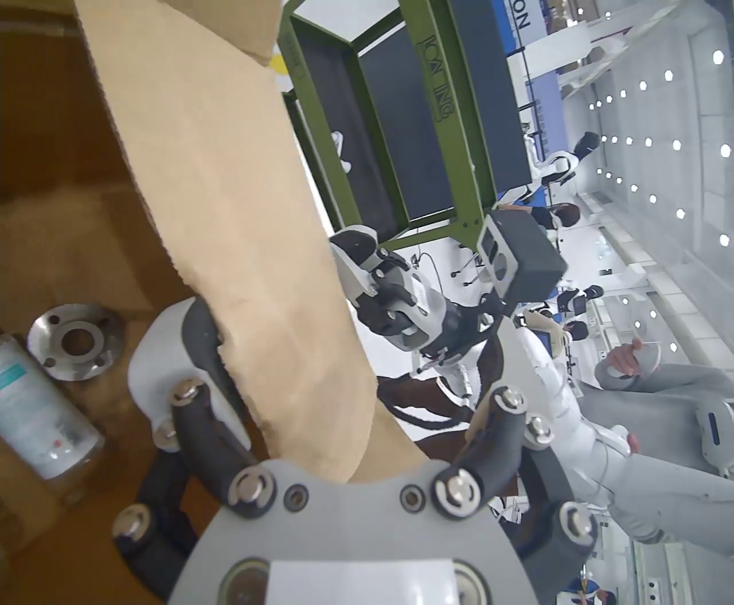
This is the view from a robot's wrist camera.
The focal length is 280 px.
[INFO] distance camera to point (334, 26): 64 in
[INFO] point (105, 403) camera depth: 8 in
[INFO] depth reading for the round metal flange: 7 in
